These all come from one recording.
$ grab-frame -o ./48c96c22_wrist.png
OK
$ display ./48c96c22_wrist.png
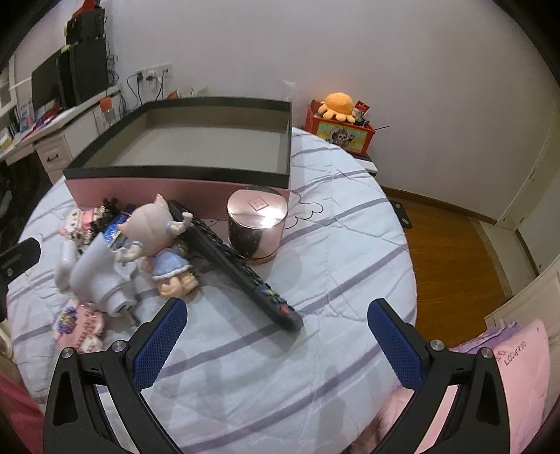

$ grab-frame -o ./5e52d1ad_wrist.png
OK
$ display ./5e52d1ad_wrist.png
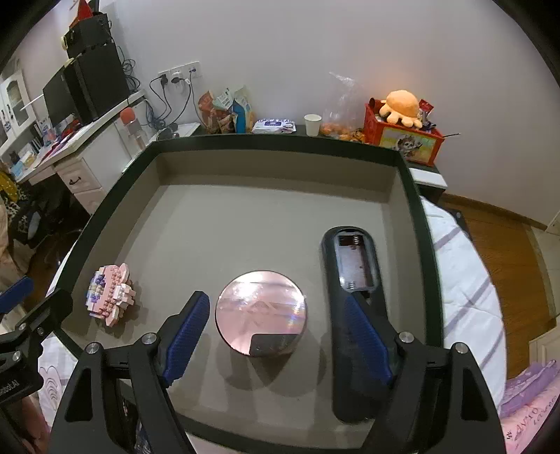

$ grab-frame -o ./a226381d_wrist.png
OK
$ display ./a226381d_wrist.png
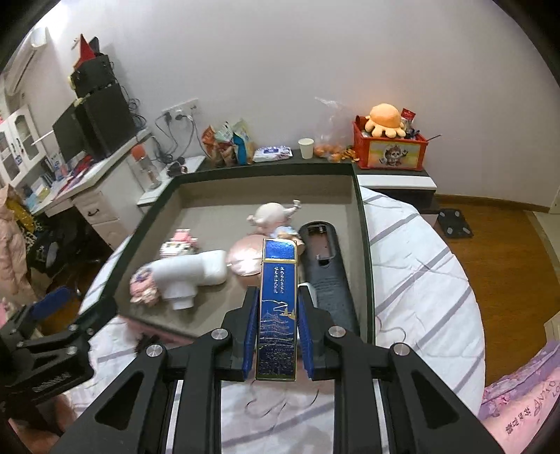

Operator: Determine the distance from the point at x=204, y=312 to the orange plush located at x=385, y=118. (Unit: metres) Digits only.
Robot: 0.954
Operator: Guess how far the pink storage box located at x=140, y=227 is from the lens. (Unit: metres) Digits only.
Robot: 0.257
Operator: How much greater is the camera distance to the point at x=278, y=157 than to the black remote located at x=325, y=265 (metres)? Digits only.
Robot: 0.802
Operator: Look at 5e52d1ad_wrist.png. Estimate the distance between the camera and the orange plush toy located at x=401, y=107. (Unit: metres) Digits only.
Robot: 0.618
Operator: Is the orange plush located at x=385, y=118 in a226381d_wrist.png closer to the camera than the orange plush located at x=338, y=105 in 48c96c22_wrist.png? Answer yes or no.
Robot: Yes
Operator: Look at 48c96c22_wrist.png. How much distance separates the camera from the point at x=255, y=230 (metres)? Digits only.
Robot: 0.149
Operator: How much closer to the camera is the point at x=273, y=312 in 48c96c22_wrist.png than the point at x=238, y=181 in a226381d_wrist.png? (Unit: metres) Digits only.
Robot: 0.187
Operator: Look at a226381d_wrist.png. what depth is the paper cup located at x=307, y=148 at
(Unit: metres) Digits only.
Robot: 0.968
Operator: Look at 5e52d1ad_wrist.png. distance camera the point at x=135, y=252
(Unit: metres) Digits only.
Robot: 0.191
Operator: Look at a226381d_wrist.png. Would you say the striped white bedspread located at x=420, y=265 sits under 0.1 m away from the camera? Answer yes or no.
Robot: No
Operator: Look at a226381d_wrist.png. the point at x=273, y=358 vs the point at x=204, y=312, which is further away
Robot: point at x=204, y=312
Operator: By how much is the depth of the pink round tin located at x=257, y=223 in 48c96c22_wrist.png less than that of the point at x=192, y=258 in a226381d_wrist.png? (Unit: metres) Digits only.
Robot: 0.056
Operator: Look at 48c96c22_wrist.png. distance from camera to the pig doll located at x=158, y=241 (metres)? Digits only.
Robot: 0.141
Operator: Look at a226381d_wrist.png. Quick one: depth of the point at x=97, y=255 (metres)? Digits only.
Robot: 1.384
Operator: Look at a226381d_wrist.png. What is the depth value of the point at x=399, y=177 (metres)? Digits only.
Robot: 0.821
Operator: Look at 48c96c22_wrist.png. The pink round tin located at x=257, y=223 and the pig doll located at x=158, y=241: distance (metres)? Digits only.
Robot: 0.075
